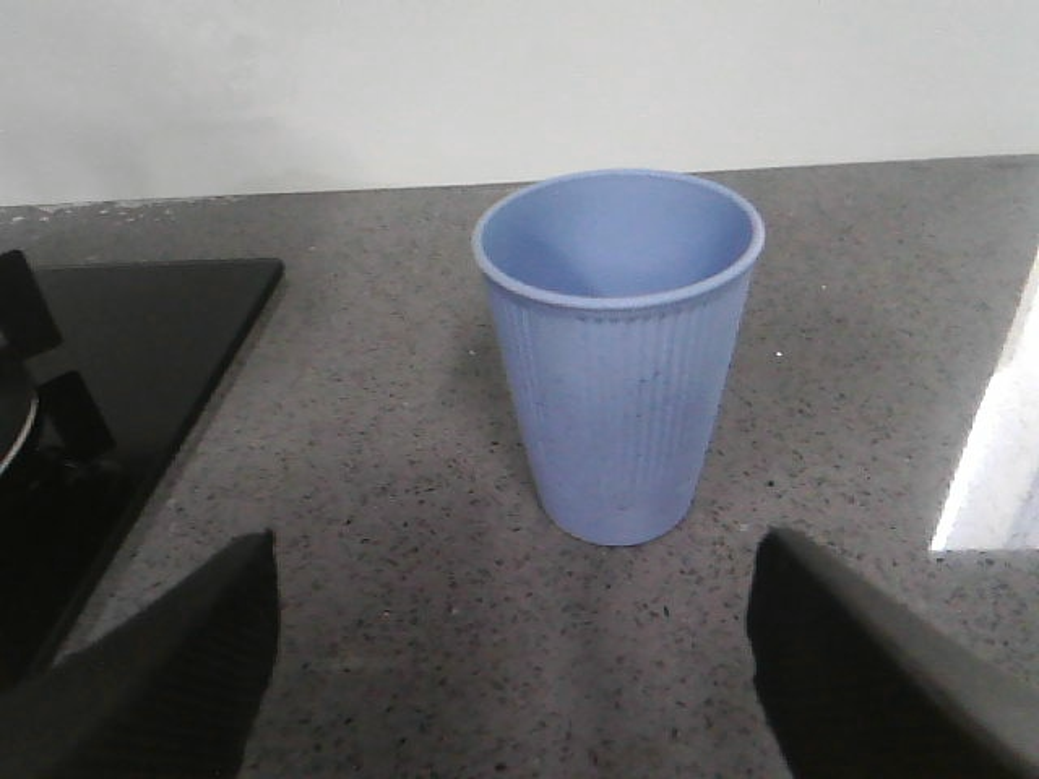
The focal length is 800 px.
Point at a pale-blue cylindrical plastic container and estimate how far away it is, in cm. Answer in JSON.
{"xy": [614, 268], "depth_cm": 26.2}
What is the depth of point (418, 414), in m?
0.334
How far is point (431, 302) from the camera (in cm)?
40.5
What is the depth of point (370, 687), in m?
0.235
